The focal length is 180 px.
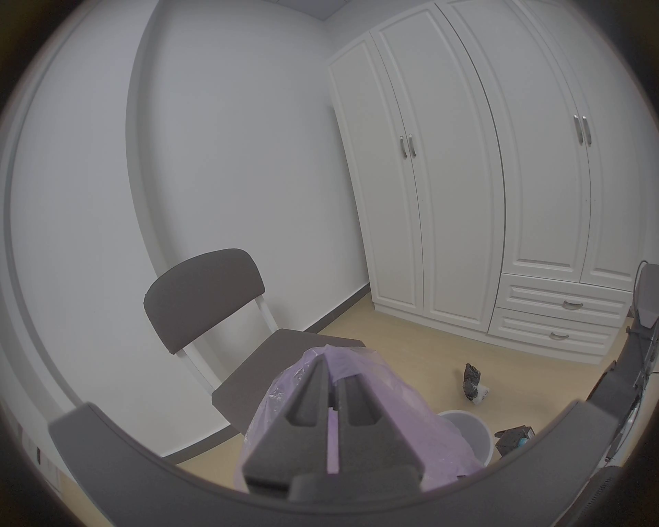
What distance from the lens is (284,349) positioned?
0.55 m

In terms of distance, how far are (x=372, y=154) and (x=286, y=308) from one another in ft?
3.36

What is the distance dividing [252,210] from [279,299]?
0.52 metres

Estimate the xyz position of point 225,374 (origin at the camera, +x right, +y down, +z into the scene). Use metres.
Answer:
(-0.574, 0.613, 0.808)

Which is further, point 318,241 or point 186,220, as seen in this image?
point 318,241

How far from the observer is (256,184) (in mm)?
858

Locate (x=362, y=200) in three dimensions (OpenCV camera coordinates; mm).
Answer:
(206, -387, 1035)

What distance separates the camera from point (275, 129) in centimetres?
86.4

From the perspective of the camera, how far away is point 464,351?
2.504 feet

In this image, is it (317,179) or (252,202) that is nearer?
(252,202)

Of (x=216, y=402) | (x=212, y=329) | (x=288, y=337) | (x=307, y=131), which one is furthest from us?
(x=307, y=131)

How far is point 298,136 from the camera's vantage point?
96.8 centimetres

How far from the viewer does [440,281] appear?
0.86m

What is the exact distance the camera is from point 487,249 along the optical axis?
62.2 cm

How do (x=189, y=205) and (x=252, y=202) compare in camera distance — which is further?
(x=252, y=202)

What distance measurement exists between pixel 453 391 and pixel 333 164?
5.008 ft

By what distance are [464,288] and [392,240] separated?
1.540ft

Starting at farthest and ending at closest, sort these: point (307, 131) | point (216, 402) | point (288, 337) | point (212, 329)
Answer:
point (307, 131) → point (212, 329) → point (288, 337) → point (216, 402)

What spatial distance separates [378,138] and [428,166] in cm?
30.5

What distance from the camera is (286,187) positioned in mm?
976

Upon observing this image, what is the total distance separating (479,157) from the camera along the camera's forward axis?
20.03 inches

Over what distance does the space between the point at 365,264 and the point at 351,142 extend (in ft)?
3.17

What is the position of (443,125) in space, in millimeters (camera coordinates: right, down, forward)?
(487, -589, 547)
